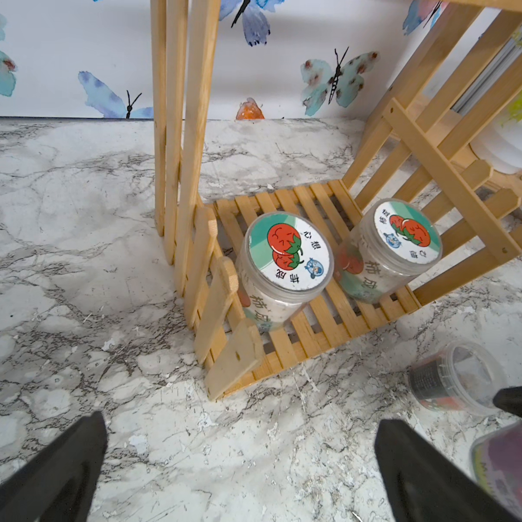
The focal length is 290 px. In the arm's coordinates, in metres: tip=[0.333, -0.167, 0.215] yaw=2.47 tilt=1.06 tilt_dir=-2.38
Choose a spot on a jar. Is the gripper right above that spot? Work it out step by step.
Jar: at (286, 259)
Spot straight below the gripper: (186, 453)
Gap right in the image: about 0.063 m
Gap up in the image: about 0.129 m
Image right, in the arm's axes = (cos(yaw), sin(yaw)) = (cos(2.47), sin(2.47)) = (-0.783, 0.622)
Image up, in the arm's axes = (-sin(yaw), cos(yaw)) = (-0.622, -0.783)
Move = gap right * image right + gap up * image up = 0.063 * (-0.783, 0.622) + 0.129 * (-0.622, -0.783) = (-0.130, -0.062) m
New position = tip + move = (0.333, -0.167) + (-0.130, -0.062) = (0.203, -0.229) m
Distance to move = sqrt((-0.130)^2 + (-0.062)^2) = 0.144 m
Lined up (within 0.02 m)? 0.144 >= 0.02, so no
